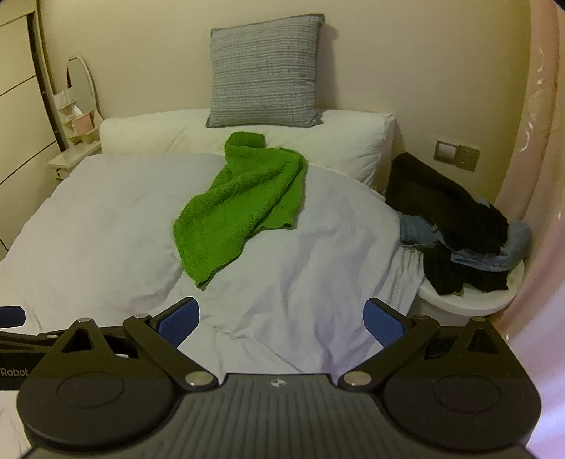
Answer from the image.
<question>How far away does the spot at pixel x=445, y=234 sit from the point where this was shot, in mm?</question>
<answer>492 millimetres.</answer>
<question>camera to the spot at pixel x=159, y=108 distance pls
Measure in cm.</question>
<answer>115.1 centimetres.</answer>
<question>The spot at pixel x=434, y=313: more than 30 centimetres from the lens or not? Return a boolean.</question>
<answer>True</answer>
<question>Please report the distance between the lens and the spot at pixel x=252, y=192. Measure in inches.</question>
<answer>28.8 inches.</answer>
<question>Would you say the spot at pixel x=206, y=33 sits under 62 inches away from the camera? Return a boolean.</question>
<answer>True</answer>
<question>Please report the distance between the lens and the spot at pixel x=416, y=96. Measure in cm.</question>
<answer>72.6 centimetres.</answer>
